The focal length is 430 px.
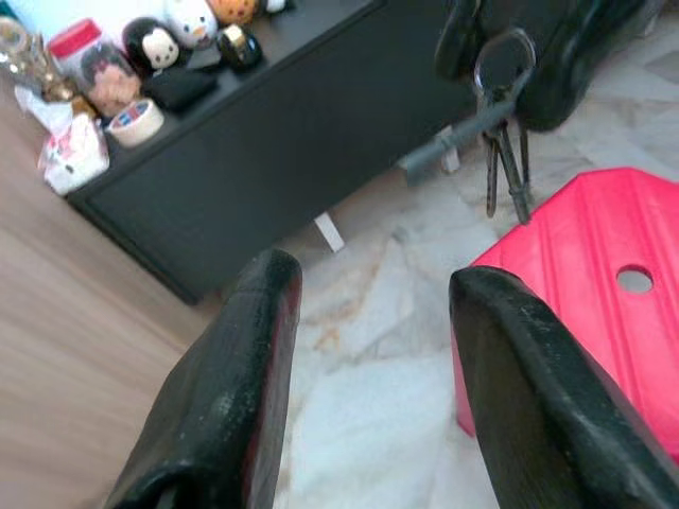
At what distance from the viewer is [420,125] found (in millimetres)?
988

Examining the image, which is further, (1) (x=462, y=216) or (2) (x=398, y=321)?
(1) (x=462, y=216)

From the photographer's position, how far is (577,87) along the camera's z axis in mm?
128

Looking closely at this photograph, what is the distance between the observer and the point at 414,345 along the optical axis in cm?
95.5

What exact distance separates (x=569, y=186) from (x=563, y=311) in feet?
0.579

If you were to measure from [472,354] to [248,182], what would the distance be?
2.711ft

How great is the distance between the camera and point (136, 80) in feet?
2.904

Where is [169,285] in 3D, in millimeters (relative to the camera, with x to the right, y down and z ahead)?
(-369, 68, 903)

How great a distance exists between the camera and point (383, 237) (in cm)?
119.7

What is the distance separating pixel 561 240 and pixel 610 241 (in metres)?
0.046

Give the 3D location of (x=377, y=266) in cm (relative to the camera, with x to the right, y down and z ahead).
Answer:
(9.1, 3.4, 113.9)

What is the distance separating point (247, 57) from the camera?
2.607 ft

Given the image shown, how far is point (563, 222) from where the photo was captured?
478 millimetres

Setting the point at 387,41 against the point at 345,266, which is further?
the point at 345,266

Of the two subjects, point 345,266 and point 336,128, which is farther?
point 345,266

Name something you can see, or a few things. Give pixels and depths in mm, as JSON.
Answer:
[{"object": "keys", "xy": [501, 132], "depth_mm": 159}]

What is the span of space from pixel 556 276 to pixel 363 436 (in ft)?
1.919

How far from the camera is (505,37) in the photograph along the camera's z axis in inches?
5.46
